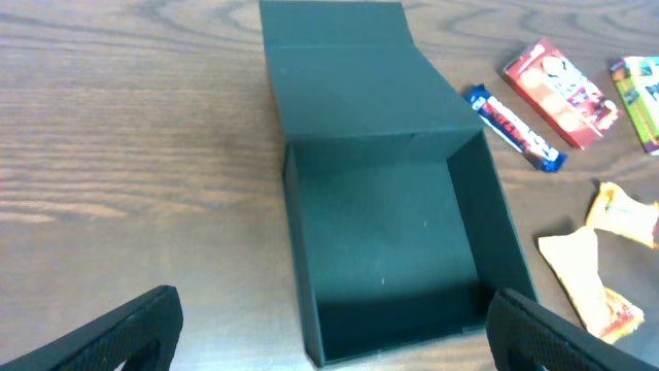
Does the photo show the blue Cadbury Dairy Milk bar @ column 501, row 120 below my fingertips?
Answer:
no
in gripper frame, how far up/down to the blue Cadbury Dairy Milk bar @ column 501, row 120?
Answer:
down by 3.6 cm
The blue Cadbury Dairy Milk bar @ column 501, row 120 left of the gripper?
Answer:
no
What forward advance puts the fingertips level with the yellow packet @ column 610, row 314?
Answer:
~19.0 cm
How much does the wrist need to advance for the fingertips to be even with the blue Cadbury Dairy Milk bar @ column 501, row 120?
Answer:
~33.5 cm
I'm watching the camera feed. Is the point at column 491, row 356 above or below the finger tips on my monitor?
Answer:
below
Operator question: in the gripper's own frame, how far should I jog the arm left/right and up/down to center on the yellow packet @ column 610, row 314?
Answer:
right by 30.1 cm / down by 21.0 cm
